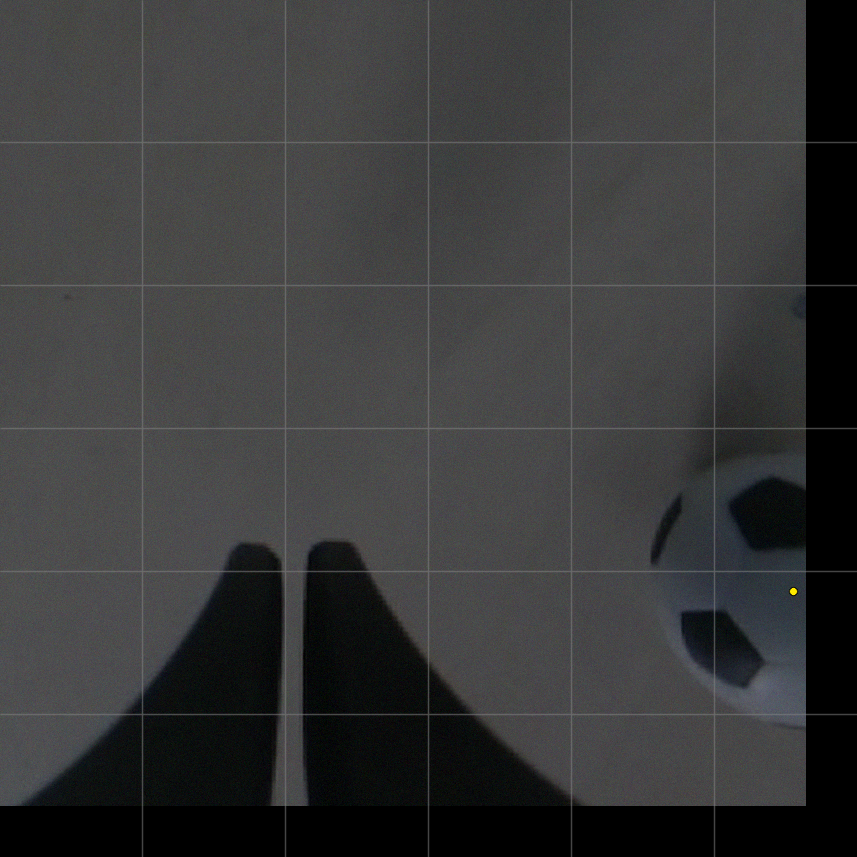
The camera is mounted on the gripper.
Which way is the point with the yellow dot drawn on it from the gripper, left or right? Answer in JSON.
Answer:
{"result": "right"}
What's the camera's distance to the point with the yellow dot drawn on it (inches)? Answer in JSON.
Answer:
{"result_in": 4.4}
